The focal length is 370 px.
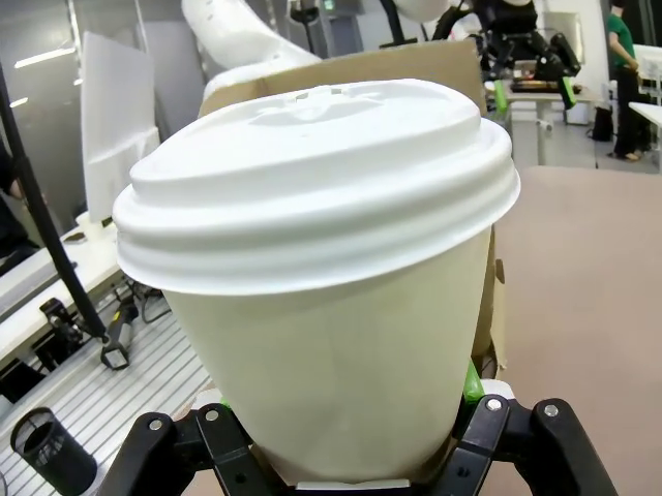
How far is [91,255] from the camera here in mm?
788

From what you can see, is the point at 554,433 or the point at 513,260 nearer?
the point at 554,433

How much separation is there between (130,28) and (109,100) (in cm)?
305.5

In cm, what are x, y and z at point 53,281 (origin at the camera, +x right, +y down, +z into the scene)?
(-63.1, 5.8, 68.8)

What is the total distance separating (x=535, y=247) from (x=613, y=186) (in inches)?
11.03

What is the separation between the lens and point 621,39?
7.960ft

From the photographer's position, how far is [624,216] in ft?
1.334

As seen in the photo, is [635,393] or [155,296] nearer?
[635,393]

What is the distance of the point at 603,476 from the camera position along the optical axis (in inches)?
2.39

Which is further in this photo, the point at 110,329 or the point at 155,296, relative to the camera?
the point at 155,296

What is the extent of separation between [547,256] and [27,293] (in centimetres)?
96.3

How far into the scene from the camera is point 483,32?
0.392 metres

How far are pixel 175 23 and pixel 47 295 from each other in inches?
142.47

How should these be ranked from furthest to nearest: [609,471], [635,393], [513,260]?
[513,260]
[635,393]
[609,471]

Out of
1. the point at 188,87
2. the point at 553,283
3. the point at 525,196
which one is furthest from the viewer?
the point at 188,87

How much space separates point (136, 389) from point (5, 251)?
0.912m

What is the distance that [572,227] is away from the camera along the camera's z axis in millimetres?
413

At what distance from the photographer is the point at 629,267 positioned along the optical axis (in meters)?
0.316

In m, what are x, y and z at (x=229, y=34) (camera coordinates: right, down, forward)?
(-0.170, -0.368, 0.533)

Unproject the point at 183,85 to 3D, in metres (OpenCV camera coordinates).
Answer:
(-1.490, -1.726, 3.326)

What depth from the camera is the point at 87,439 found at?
1.376ft

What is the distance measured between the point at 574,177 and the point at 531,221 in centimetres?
22.0

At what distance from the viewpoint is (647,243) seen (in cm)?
34.1
